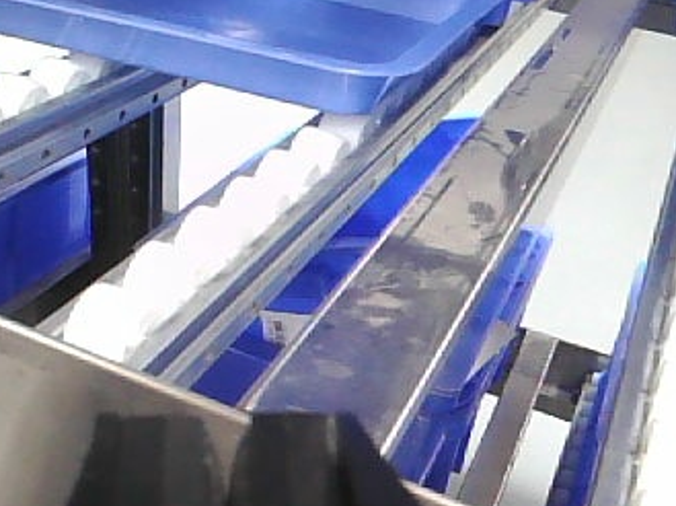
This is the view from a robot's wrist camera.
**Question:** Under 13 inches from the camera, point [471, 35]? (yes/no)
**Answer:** No.

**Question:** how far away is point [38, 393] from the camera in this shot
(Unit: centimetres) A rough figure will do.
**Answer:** Around 28 centimetres.

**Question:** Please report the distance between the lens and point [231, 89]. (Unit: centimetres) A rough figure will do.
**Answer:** Around 51 centimetres.

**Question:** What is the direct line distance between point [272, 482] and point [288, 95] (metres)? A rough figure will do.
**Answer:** Around 0.40 metres.

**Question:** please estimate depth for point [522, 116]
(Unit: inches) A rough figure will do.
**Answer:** Around 20 inches.

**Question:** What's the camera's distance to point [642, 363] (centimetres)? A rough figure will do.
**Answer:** Around 37 centimetres.

